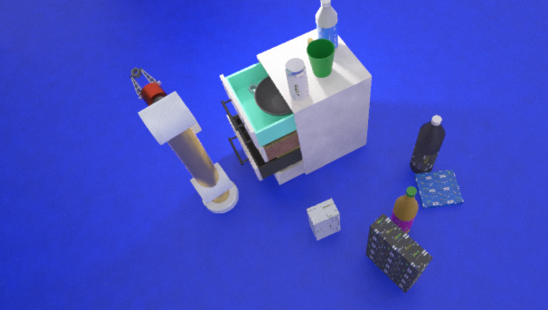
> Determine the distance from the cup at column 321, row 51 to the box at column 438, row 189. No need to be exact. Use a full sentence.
In the real scene, the cup at column 321, row 51 and the box at column 438, row 189 are separated by 0.7 metres, point to point.
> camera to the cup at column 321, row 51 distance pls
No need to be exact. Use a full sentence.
The estimated depth of the cup at column 321, row 51 from the camera is 1.3 metres.
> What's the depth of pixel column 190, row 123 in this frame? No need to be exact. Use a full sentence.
Pixel column 190, row 123 lies at roughly 1.1 metres from the camera.
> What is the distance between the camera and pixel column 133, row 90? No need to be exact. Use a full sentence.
In this image, the depth of pixel column 133, row 90 is roughly 2.0 metres.
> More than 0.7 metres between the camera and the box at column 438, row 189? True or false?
True
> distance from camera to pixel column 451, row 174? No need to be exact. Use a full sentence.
The depth of pixel column 451, row 174 is 1.4 metres.
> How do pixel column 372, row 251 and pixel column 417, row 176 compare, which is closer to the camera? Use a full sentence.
Looking at pixel column 372, row 251 and pixel column 417, row 176, what sits nearer the lens is pixel column 372, row 251.
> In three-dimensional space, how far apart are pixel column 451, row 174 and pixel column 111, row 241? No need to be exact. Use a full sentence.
The direct distance between pixel column 451, row 174 and pixel column 111, row 241 works out to 1.3 metres.
